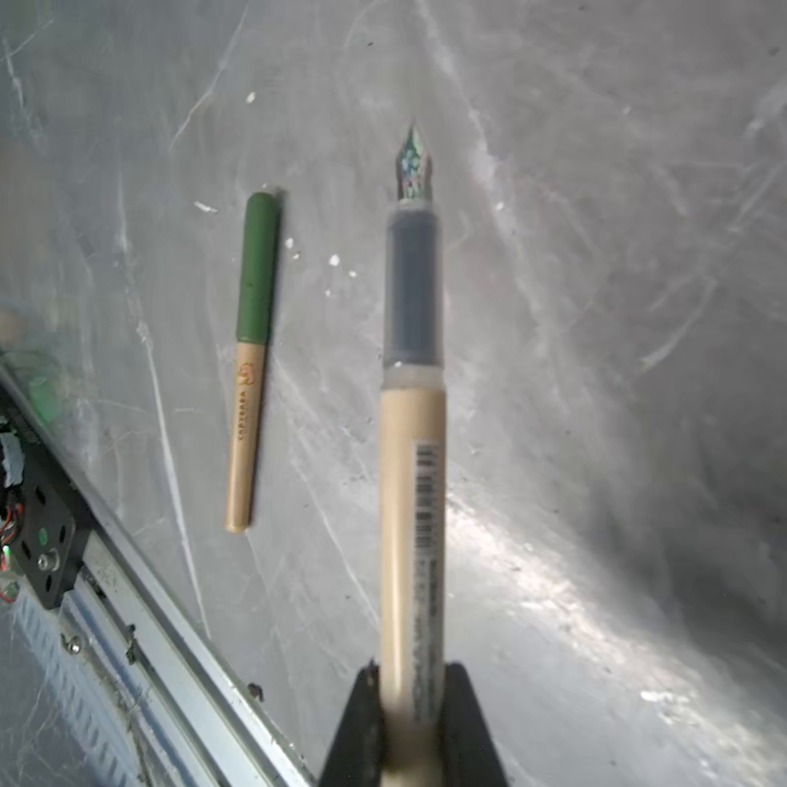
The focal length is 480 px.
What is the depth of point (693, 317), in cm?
13.0
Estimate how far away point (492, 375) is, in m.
0.16
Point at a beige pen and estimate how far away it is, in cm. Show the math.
Pixel: (416, 586)
Endpoints: (379, 493), (444, 493)
Span in the image = 444 - 379 = 65 px
True span ≈ 1.0 cm
Depth = focal length · true span / span in the image = 480 · 1.0 / 65 = 7.4 cm
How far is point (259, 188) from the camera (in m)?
0.22
